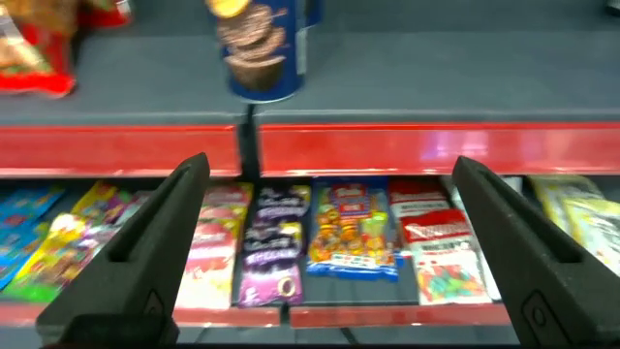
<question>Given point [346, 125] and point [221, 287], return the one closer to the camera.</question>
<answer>Point [346, 125].</answer>
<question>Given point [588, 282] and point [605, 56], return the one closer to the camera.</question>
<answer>Point [588, 282].</answer>
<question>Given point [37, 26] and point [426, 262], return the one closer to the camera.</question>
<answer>Point [37, 26].</answer>
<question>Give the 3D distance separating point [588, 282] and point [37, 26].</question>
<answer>0.397 m.</answer>
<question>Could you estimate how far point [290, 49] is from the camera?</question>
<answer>0.228 m.</answer>
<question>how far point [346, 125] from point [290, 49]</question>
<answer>0.068 m.</answer>
